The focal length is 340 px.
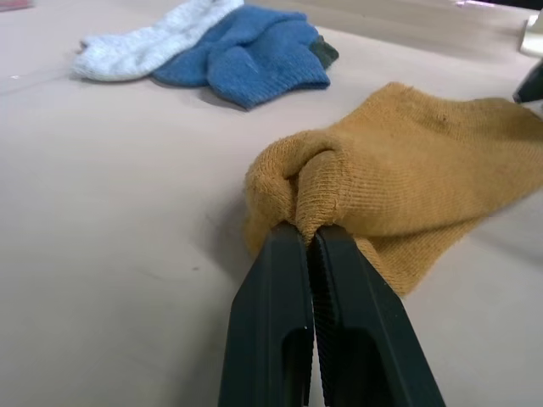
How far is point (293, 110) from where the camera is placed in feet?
0.69

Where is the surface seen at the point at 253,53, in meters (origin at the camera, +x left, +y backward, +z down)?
(0.015, -0.245, -0.112)

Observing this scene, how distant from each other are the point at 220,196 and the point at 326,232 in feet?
0.24

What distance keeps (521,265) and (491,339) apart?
0.04 m

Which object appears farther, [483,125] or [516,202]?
[483,125]

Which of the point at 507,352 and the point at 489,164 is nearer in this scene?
the point at 507,352

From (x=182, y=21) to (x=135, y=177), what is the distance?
22.5 centimetres

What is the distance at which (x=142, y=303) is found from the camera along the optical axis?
0.10 meters

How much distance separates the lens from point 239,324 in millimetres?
62

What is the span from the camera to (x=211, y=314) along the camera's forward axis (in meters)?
0.10

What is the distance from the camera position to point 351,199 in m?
0.10

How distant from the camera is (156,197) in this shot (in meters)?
0.14

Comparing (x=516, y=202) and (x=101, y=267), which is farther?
(x=516, y=202)

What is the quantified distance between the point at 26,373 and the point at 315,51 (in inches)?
10.10

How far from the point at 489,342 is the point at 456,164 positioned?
0.09 metres

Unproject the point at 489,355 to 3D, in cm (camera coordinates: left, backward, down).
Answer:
(-6.3, -9.7, 4.4)

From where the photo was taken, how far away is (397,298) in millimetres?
66

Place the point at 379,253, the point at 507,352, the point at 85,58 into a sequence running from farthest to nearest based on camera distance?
the point at 85,58
the point at 379,253
the point at 507,352

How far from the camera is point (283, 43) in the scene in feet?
0.82

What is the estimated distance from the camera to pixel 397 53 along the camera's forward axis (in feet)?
0.99

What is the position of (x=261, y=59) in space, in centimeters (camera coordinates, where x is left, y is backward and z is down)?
(0.8, -24.0, -10.5)

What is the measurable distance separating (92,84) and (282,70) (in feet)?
0.44

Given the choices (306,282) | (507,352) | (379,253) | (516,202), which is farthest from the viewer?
(516,202)
